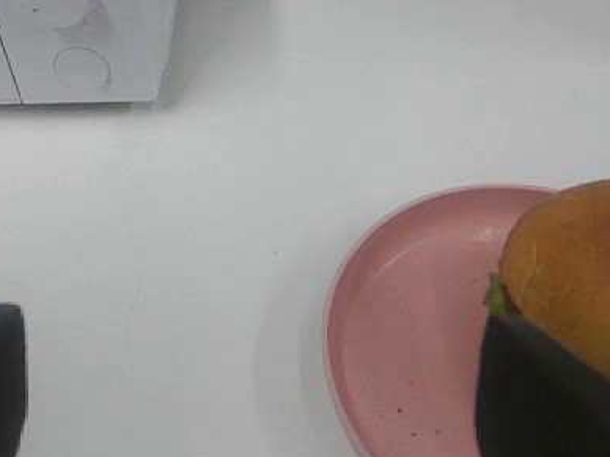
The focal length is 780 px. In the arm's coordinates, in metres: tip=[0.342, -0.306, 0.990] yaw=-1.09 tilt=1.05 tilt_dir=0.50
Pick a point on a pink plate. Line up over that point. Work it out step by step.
Pink plate: at (417, 377)
Where the gripper would land: below the picture
Gap right in the picture ≈ 0.076 m
Gap up in the picture ≈ 0.111 m
Picture right, in the arm's axes = (cos(yaw), sin(yaw)) = (cos(-1.09), sin(-1.09)) = (0.462, -0.887)
Picture up, in the arm's axes = (-sin(yaw), cos(yaw)) = (0.887, 0.462)
Move = gap right · picture right + gap up · picture up = 0.076 · (0.462, -0.887) + 0.111 · (0.887, 0.462) = (0.134, -0.016) m
Target = tip + move = (0.342, -0.306) + (0.134, -0.016) = (0.476, -0.322) m
Distance to move = √(0.134² + (-0.016)²) = 0.135 m
Lined up before moving (within 0.02 m)? 0.135 ≥ 0.02, so no
